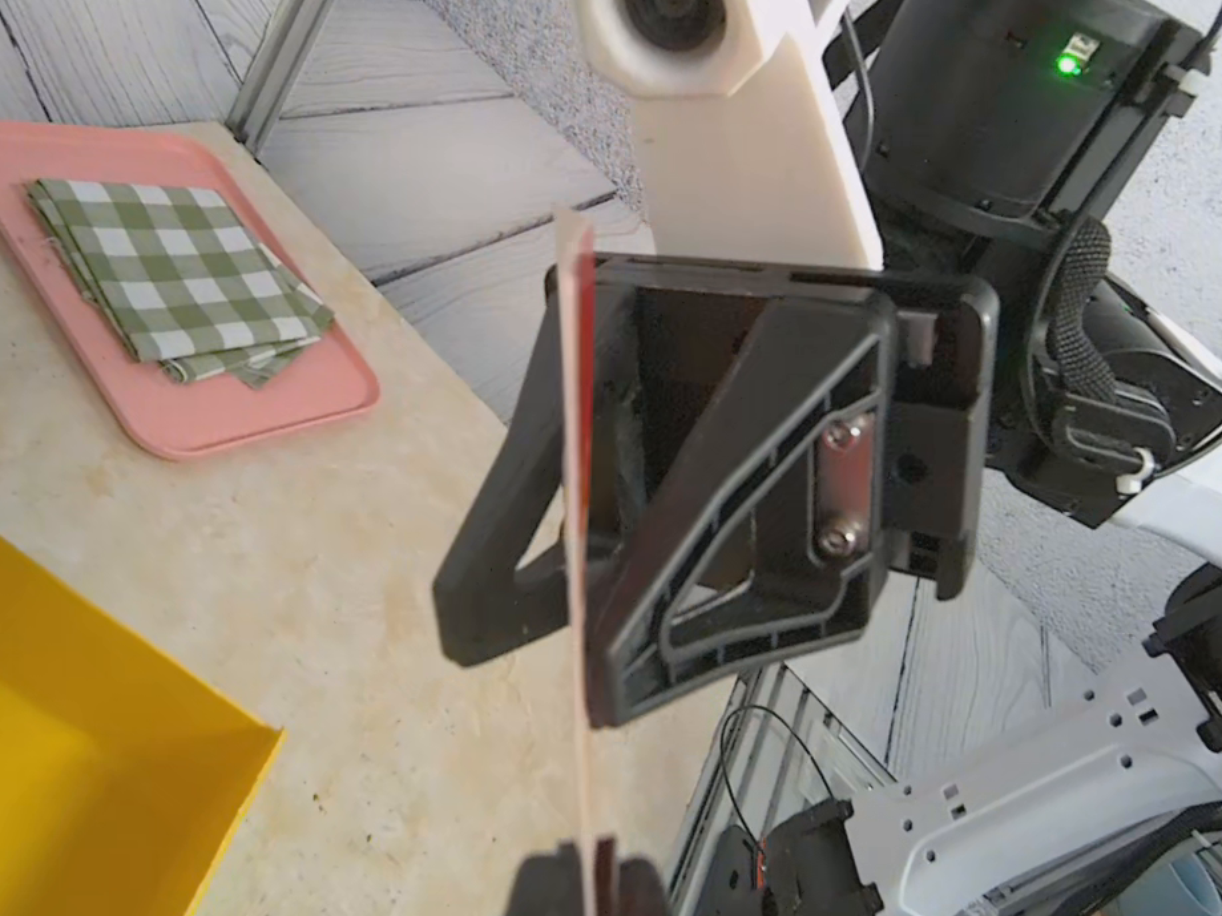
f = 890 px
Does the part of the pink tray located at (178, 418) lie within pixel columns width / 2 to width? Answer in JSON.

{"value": "no"}

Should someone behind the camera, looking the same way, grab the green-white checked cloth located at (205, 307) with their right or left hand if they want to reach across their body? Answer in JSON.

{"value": "right"}

